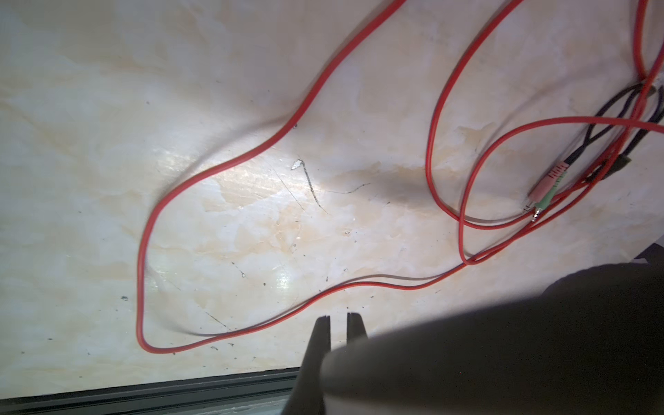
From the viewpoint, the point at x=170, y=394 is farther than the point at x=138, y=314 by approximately 0.068 m.
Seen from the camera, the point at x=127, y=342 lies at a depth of 0.178 m.
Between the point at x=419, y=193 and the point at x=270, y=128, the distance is 0.111 m.
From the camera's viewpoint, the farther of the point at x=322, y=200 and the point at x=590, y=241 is the point at x=590, y=241.
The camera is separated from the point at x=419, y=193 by 0.169 m.
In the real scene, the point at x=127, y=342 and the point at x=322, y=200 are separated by 0.185 m, point to point.
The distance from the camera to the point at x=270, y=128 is 0.118 m.
